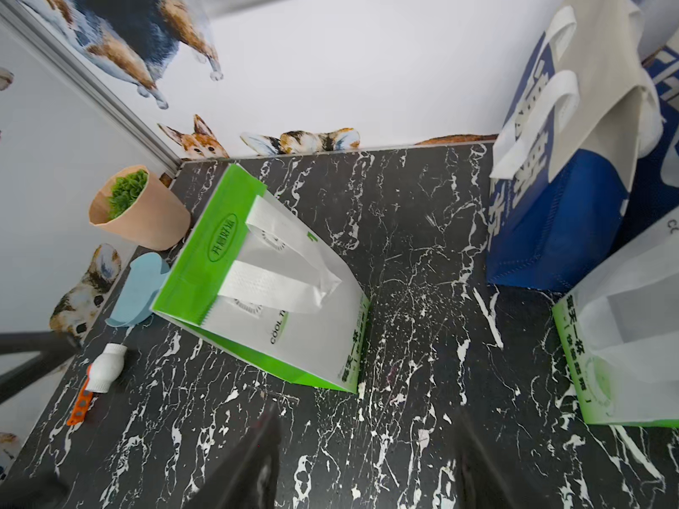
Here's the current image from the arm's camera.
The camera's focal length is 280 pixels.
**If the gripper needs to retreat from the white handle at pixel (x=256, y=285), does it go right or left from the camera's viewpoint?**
right

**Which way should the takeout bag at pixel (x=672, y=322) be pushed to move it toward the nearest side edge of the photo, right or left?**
right

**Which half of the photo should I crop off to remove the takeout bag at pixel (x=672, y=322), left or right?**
right

